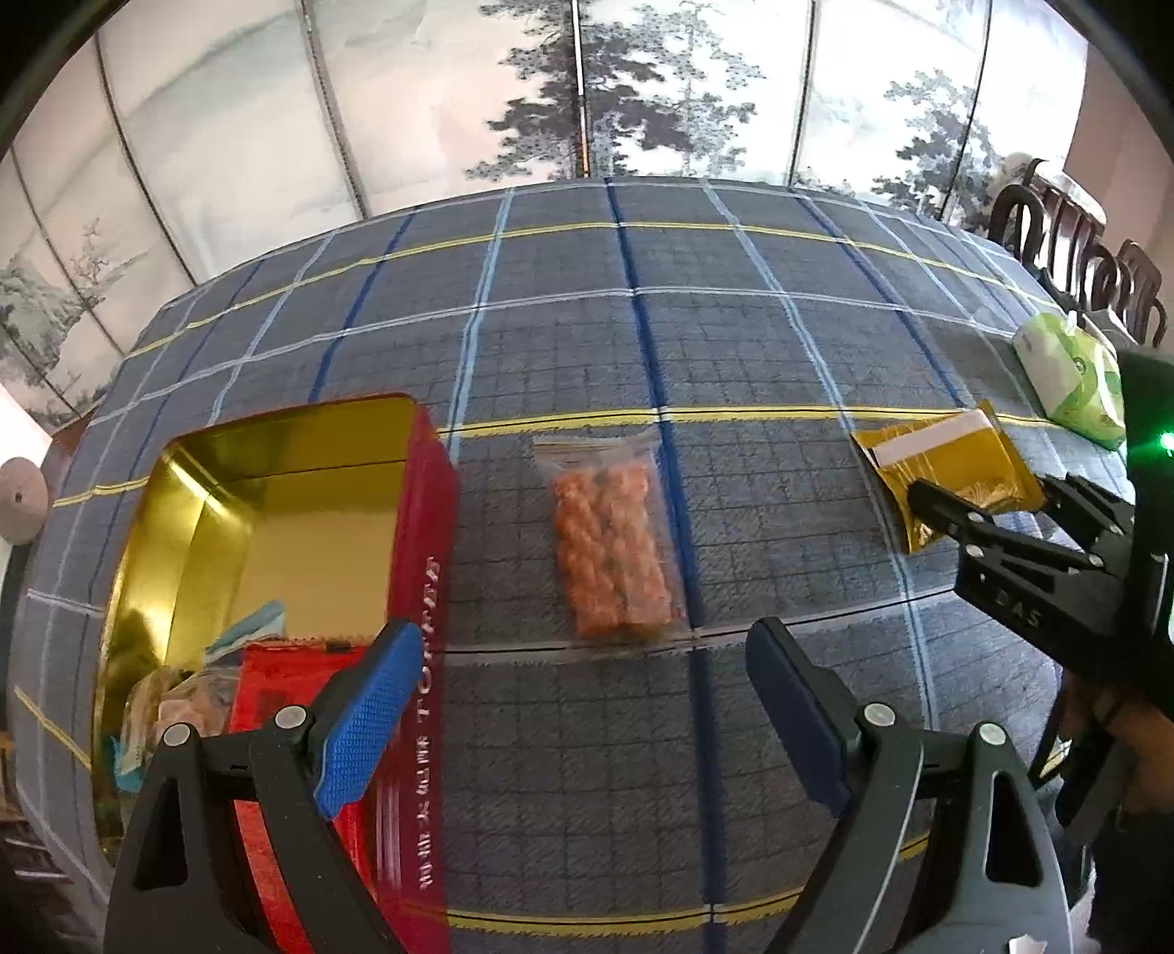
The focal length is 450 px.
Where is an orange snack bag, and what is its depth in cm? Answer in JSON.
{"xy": [613, 544], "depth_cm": 16.4}
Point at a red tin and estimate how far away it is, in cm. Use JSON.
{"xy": [419, 588], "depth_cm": 14.3}
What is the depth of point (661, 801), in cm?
13.0
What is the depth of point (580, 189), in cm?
37.8
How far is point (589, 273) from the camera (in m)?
0.286
